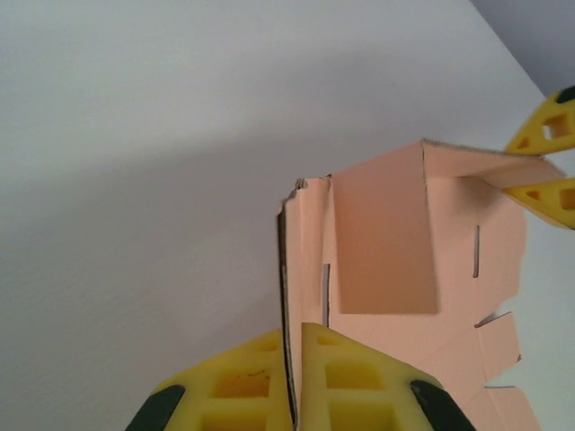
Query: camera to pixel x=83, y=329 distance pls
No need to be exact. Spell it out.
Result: fourteen centimetres
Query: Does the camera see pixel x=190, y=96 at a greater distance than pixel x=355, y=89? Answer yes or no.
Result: no
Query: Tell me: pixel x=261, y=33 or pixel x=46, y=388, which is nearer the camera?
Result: pixel x=46, y=388
